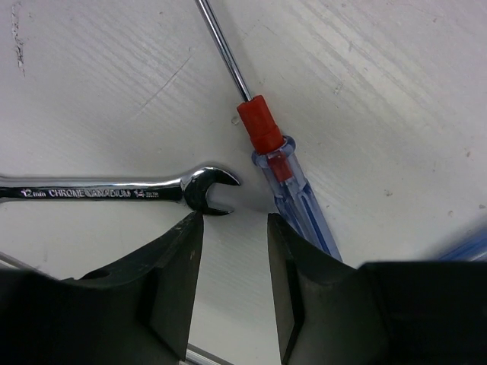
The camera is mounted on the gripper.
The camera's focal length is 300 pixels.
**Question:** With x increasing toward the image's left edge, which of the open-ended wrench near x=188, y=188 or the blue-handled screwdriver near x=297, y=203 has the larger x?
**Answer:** The open-ended wrench.

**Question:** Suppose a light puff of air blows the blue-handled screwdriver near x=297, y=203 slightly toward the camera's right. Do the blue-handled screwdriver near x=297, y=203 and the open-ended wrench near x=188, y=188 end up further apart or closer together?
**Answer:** Further apart.

